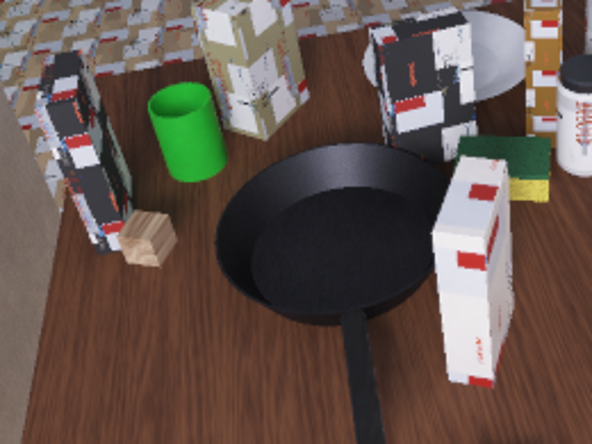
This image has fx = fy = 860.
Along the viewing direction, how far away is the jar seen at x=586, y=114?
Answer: Estimated at 84.2 centimetres.
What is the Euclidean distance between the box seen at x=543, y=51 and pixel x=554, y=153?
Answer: I get 13.4 centimetres.
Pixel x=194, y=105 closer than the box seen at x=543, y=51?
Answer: No
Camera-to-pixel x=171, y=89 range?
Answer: 101.1 centimetres.
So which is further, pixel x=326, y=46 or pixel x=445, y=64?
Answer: Pixel x=326, y=46 is further.
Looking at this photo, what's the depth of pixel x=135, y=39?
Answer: Around 258.2 centimetres.
